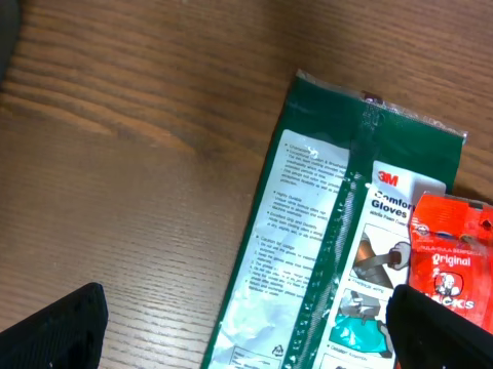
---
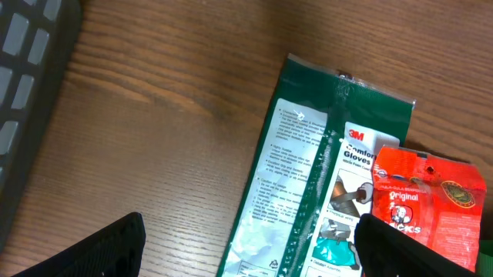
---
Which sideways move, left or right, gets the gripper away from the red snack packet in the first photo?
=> left
